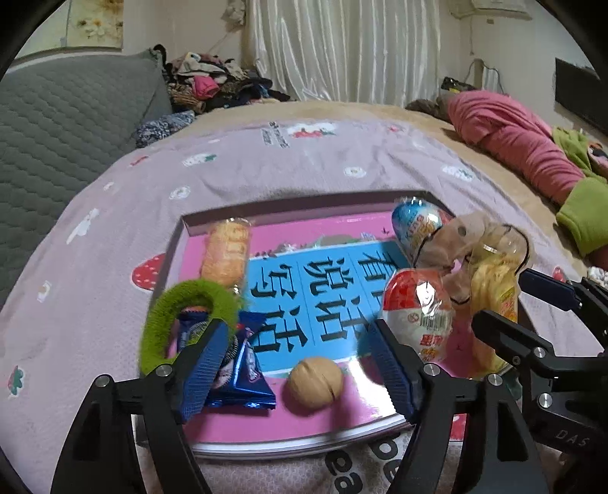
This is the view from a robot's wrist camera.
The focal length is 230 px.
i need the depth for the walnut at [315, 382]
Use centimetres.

12.0 centimetres, roughly.

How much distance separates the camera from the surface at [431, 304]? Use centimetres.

Approximately 12.4 centimetres.

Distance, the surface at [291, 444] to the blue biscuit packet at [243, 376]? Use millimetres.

About 55 millimetres apart.

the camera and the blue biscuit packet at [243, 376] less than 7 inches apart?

Yes.

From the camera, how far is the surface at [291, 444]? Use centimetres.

Maybe 11.2 centimetres.

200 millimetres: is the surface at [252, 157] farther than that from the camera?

Yes.

